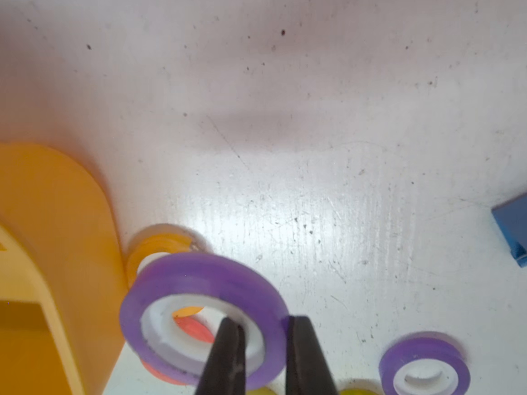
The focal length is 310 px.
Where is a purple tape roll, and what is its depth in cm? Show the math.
Position in the image: (424, 370)
Endpoints: (381, 381), (466, 364)
Size in pixels = √((466 − 381)² + (381 − 364)²) = 87 px
Physical size ≈ 5.3 cm
Depth = focal length × physical size / size in pixels = 310 × 5.3 / 87 = 18.9 cm
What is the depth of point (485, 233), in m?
0.16
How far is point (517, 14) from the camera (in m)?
0.13
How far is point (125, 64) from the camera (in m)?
0.15
